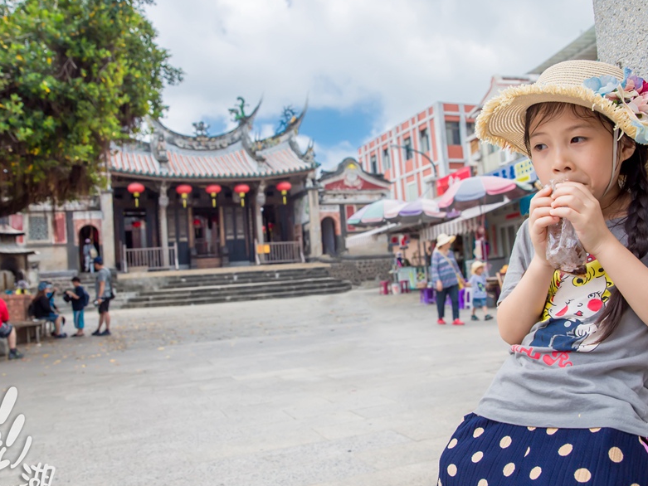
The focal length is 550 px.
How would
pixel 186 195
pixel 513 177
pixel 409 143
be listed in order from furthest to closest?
pixel 409 143
pixel 186 195
pixel 513 177

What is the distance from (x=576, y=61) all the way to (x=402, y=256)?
16887 mm

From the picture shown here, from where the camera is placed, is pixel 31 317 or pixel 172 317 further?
pixel 172 317

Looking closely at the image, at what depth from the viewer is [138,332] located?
1018 centimetres

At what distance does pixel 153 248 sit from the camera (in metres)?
21.7

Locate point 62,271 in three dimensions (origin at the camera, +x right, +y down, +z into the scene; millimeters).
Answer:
(-9500, 1039, 20038)

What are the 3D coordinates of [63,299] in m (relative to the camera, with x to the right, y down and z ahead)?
(-8.28, 1.81, 17.53)

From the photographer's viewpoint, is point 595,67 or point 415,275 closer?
point 595,67

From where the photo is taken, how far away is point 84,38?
739 centimetres

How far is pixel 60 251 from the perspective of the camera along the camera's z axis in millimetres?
20962

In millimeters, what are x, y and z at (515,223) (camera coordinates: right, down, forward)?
(6362, -648, 18122)

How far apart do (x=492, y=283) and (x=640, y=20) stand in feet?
33.1

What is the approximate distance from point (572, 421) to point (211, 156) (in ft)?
79.3

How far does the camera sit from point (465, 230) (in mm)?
15802

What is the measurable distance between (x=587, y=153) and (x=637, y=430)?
607 mm

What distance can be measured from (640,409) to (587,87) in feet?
2.32

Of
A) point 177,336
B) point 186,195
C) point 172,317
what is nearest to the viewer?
point 177,336

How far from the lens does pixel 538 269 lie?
1.29 metres

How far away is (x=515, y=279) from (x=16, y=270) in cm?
1897

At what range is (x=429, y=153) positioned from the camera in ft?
108

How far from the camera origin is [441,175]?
30.5 meters

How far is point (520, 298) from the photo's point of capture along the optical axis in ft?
4.41

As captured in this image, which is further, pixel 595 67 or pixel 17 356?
pixel 17 356
